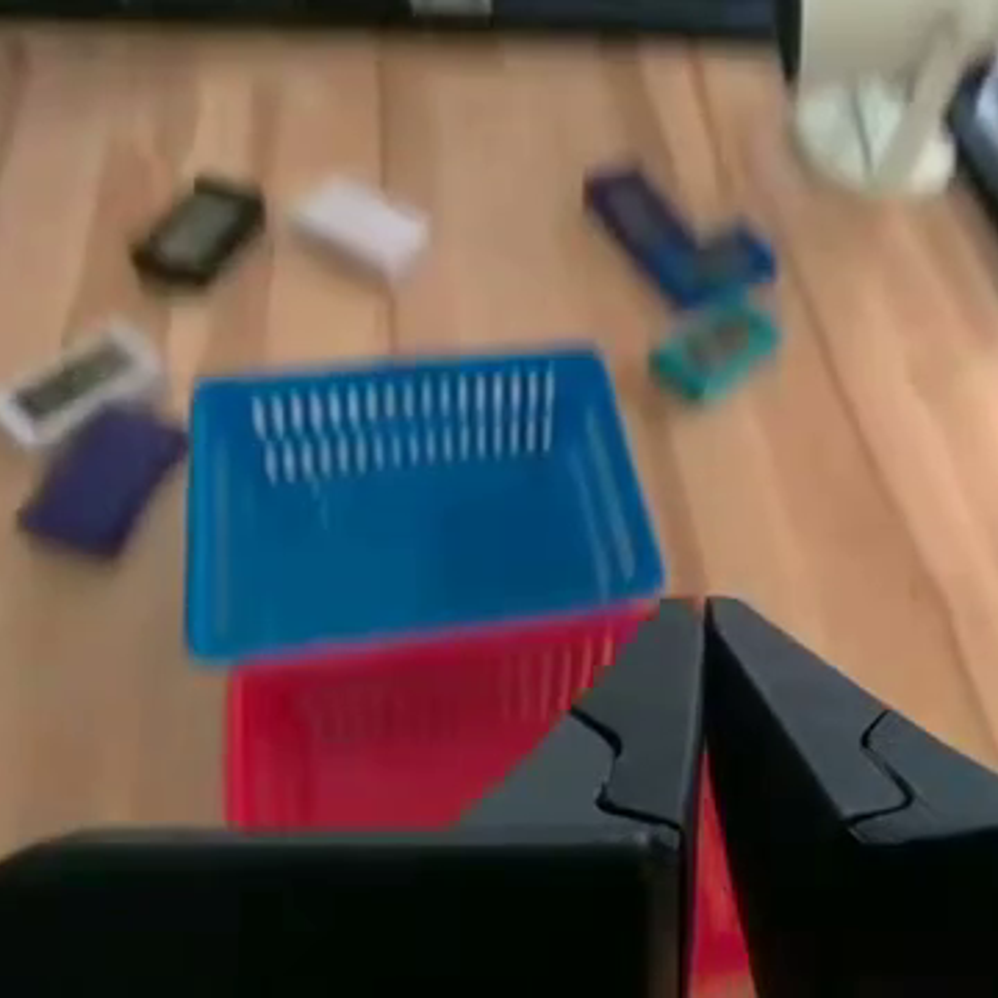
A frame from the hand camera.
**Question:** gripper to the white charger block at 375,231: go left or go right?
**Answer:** left

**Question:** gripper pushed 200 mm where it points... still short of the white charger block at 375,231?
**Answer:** Yes

